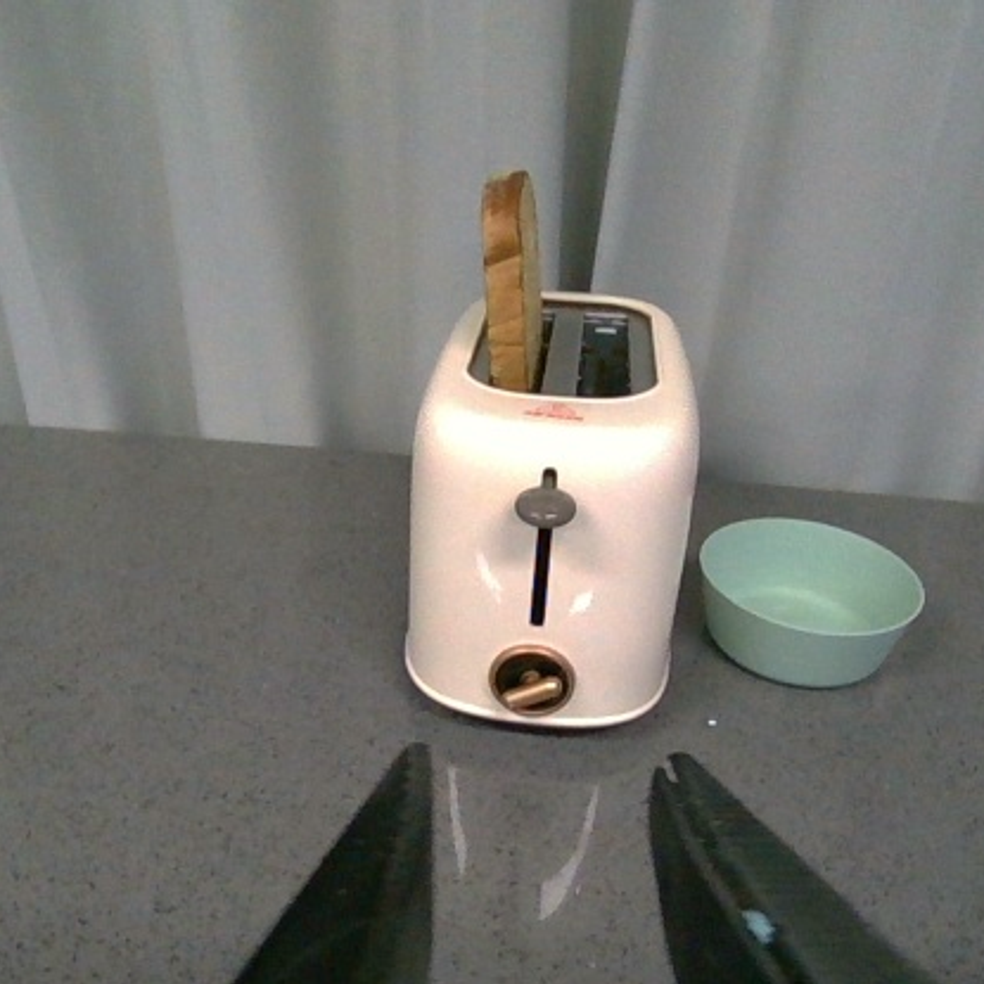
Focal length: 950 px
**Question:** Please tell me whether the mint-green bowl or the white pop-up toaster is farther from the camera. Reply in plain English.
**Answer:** Given the mint-green bowl and the white pop-up toaster, the farther one from the lens is the mint-green bowl.

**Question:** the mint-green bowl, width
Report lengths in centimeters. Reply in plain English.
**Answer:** Edge to edge, the mint-green bowl spans 10.9 cm.

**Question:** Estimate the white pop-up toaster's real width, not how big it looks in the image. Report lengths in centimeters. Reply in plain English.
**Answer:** The white pop-up toaster measures 11.8 cm across.

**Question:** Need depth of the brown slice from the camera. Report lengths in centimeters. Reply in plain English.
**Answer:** The range from the camera to the brown slice is 41.6 cm.

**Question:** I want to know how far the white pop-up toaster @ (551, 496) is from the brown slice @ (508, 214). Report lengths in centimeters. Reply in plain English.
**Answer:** The distance of the white pop-up toaster @ (551, 496) from the brown slice @ (508, 214) is about 13.9 cm.

